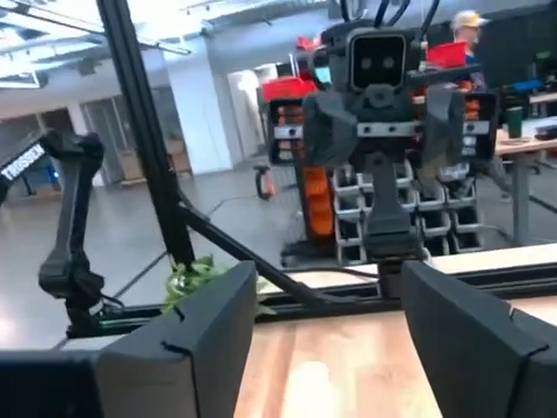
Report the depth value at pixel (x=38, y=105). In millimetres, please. about 5000 mm
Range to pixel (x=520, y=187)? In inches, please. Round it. about 92 in
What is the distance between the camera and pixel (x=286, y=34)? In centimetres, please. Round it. about 493 cm
